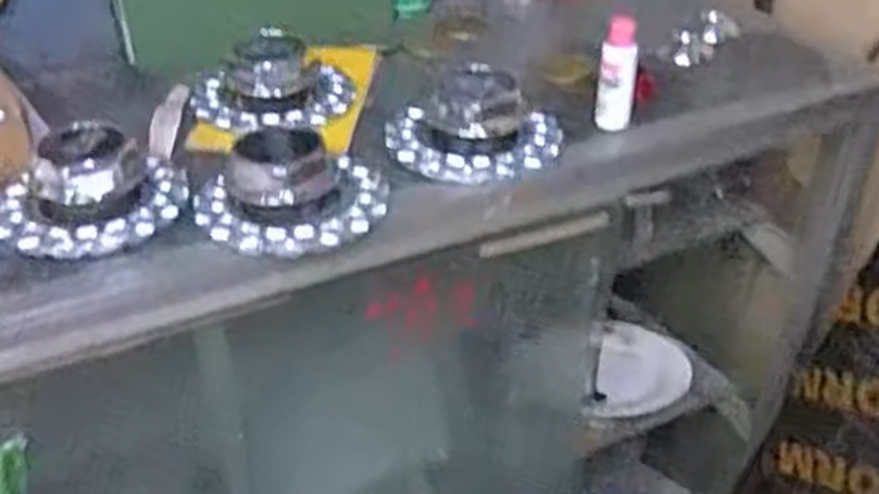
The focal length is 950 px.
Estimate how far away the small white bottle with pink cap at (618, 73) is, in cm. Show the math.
Edges: (623, 13), (610, 133)
Actual span ≈ 11.4 cm
Span in pixels = sqrt((623 - 610)^2 + (133 - 13)^2) = 121 px
Depth = focal length * actual span / span in pixels = 950 * 11.4 / 121 = 89.5 cm
